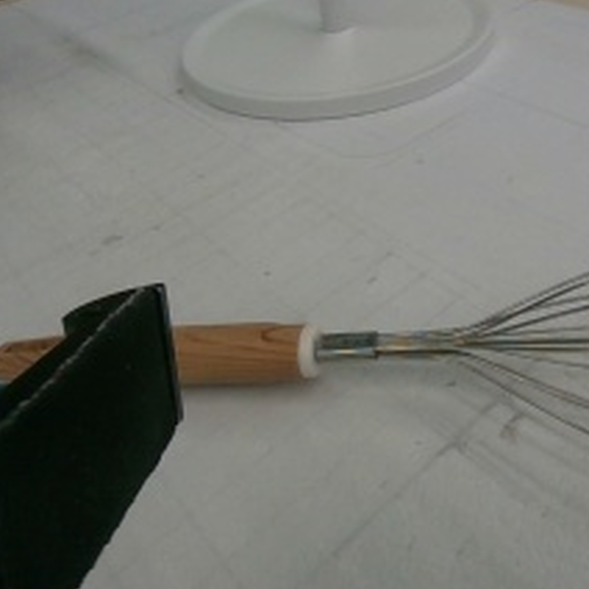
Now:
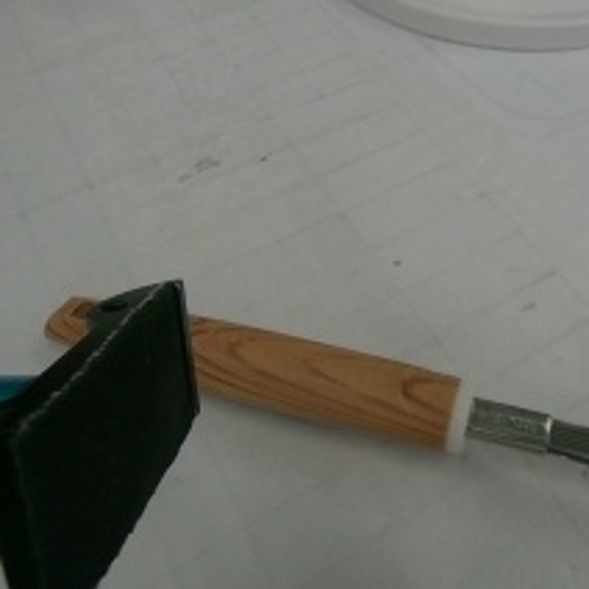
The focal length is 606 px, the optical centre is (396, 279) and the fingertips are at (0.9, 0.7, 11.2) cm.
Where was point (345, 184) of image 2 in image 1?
[224, 230]
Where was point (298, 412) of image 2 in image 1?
[187, 376]
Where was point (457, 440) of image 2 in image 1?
[308, 363]
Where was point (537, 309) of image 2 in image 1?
[378, 280]
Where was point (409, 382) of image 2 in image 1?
[266, 330]
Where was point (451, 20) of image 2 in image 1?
[297, 104]
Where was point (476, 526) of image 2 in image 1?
[339, 430]
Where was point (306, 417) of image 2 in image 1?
[195, 380]
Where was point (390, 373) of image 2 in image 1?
[251, 328]
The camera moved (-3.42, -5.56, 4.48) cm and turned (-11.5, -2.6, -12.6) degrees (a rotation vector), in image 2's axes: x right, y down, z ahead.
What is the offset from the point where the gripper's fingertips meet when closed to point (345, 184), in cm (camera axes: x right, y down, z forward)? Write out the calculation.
Same point in image 1: (224, 230)
Lens distortion: small
Without the rotation = (224, 230) rotated by (11.5, 2.6, 12.6) degrees = (275, 71)
Parallax in y = 71 − 184 = -113 px
Pixels from centre = 71 − 279 = -208 px
Depth = (focal length × move down − pixels from centre × move ahead) / parallax = (606 × (-5.56) − (-208) × 4.48) / (-113) = (-3369.36 − (-931.84)) / (-113) = -2437.52 / (-113) = 21.6 cm
Right of the camera = (x − centre x) × depth / focal length = (345 − 396) × 21.6 / 606 = -1.8 cm
Down from the camera = (y − centre y) × depth / focal length = (184 − 279) × 21.6 / 606 = -3.4 cm
Offset = (right, down, depth) − fingertips = (-1.8, -3.4, 21.6) − (0.9, 0.7, 11.2) = (-2.7, -4.1, 10.4) cm
Between the fingers? no
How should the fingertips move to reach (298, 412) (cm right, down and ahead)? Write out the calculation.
Same point in image 1: (187, 376)
Lens distortion: small
Without the rotation = (187, 376) rotated by (11.5, 2.6, 12.6) degrees = (215, 210)
Parallax in y = 210 − 412 = -202 px
Pixels from centre = 210 − 279 = -69 px
Depth = (focal length × move down − pixels from centre × move ahead) / parallax = (606 × (-5.56) − (-69) × 4.48) / (-202) = (-3369.36 − (-309.12)) / (-202) = -3060.24 / (-202) = 15.1 cm
Right of the camera = (x − centre x) × depth / focal length = (298 − 396) × 15.1 / 606 = -2.4 cm
Down from the camera = (y − centre y) × depth / focal length = (412 − 279) × 15.1 / 606 = 3.3 cm
Offset = (right, down, depth) − fingertips = (-2.4, 3.3, 15.1) − (0.9, 0.7, 11.2) = (-3.3, 2.6, 3.9) cm
Between the fingers? no
